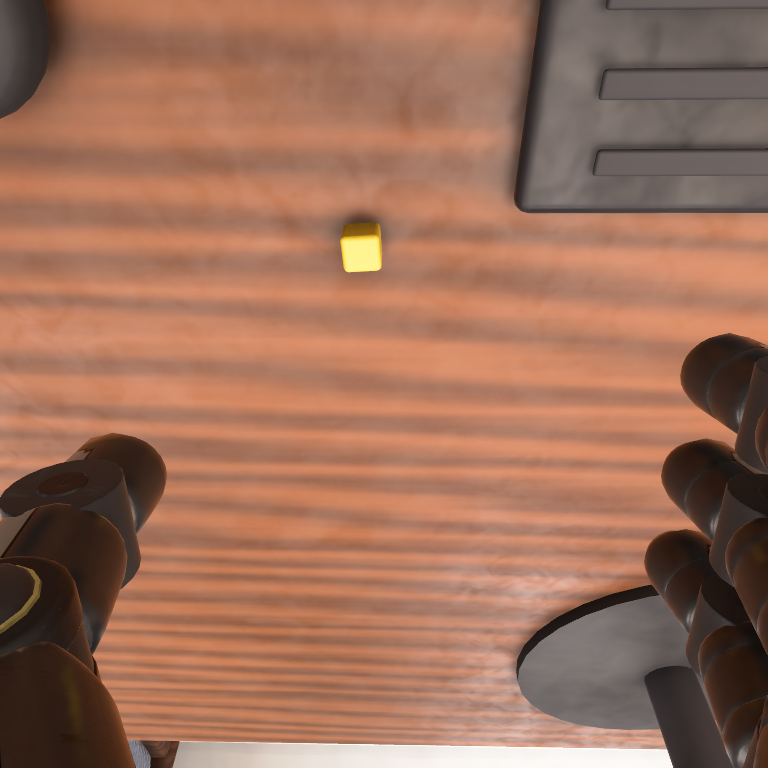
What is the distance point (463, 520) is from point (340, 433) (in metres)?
0.147

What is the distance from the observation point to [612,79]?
0.822 ft

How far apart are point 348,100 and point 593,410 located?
26.9 centimetres

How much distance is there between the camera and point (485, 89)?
276 mm

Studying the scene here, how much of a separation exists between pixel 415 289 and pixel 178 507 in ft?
0.972

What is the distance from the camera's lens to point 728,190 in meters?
0.286

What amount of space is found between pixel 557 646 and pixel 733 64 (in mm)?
555

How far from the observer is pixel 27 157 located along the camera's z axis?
30.0 cm

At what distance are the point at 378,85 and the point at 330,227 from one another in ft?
0.261

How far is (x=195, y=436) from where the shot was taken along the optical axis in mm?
429

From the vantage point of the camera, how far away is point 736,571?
0.384 feet

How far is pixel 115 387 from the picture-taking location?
40.0cm

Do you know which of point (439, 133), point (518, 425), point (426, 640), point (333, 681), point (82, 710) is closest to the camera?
point (82, 710)

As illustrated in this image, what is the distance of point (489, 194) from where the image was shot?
1.011 ft

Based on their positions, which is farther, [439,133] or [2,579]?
[439,133]

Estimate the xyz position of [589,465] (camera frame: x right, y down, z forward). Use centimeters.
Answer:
(16.5, 6.6, 44.1)

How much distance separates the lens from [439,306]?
0.353 metres

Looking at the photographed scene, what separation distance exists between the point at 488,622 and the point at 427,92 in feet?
1.717

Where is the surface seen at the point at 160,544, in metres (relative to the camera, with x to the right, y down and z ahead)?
(-0.211, 0.152, 0.518)

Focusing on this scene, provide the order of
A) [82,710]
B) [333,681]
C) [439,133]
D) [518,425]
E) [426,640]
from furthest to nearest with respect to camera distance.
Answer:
1. [333,681]
2. [426,640]
3. [518,425]
4. [439,133]
5. [82,710]

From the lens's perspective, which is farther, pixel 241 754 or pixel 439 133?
pixel 241 754

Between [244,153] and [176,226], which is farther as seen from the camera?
[176,226]

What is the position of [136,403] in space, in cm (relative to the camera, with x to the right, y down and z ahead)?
(-18.5, 1.5, 40.9)
